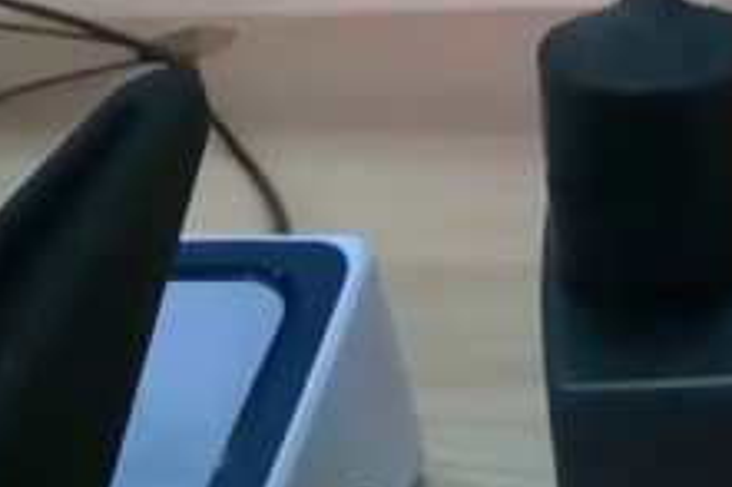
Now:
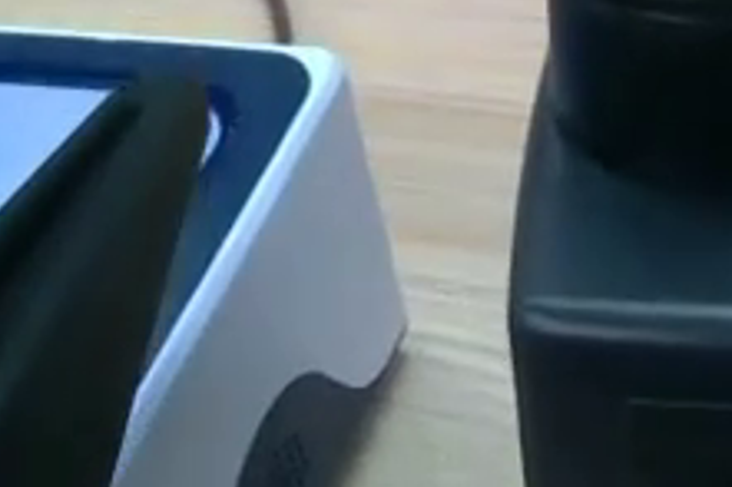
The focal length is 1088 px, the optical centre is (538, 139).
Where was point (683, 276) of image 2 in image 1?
[652, 366]
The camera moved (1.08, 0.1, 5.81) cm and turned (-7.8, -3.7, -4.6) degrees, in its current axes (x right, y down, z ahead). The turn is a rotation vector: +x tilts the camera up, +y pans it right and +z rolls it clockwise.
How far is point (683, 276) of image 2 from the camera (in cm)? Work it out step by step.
In image 1: (652, 366)
Lens distortion: small
Corrected for the turn = (652, 366) rotated by (7.8, 3.7, 4.6) degrees = (708, 227)
Disparity in y = 227 - 276 = -49 px
Pixels from centre = 227 - 139 = 88 px
Depth = (focal length * move down - pixels from centre * move ahead) / disparity = (1088 * 0.1 - 88 * 5.81) / (-49) = (108.8 - 511.28) / (-49) = -402.48 / (-49) = 8.2 cm
